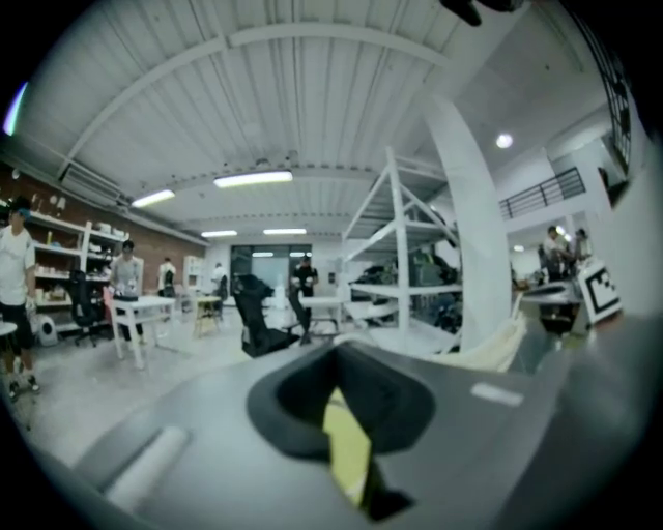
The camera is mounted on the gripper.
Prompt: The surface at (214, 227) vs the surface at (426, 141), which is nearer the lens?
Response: surface at (426, 141)

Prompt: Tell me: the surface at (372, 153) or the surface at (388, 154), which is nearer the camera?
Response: surface at (388, 154)

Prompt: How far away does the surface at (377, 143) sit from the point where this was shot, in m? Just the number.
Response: 1.75

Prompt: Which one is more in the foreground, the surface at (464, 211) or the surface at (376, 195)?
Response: surface at (464, 211)

